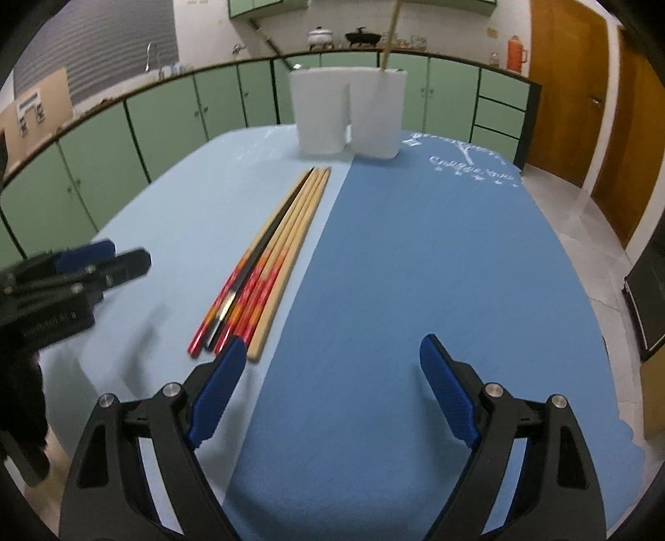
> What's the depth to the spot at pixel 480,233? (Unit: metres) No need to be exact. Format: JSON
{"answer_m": 0.20}
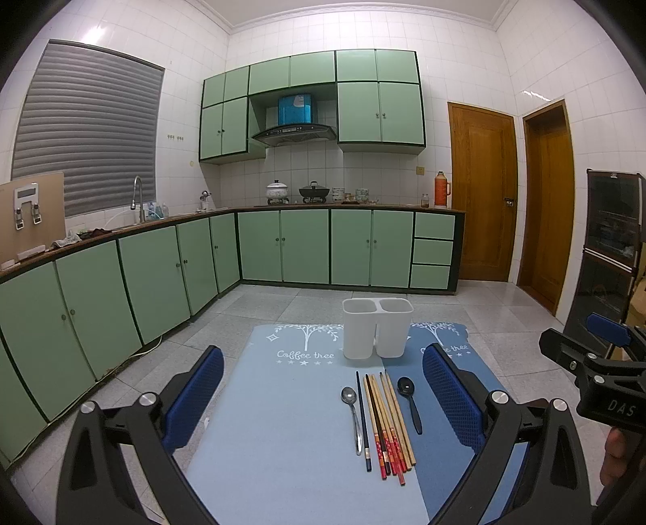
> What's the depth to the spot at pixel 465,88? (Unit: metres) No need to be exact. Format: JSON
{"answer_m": 1.84}
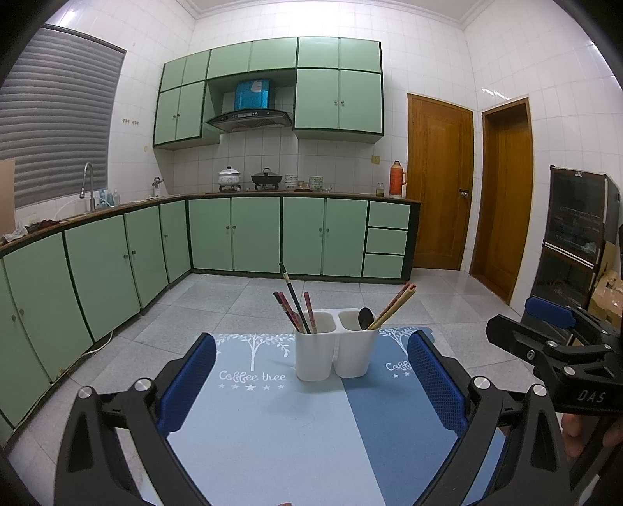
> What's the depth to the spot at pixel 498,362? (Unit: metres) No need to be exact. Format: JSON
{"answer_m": 1.03}
